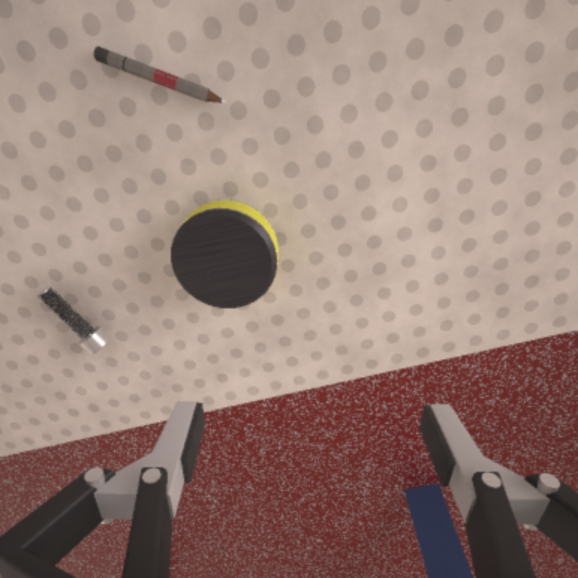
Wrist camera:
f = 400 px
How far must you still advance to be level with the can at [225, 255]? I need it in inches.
7.6 inches.
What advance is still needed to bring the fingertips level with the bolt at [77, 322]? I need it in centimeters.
21.3 centimeters.
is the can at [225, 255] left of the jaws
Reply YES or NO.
YES.
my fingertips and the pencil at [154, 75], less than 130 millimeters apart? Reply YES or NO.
NO.
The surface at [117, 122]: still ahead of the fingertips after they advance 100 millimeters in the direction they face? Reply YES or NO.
YES.
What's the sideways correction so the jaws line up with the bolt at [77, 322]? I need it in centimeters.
Left by 20.0 centimeters.
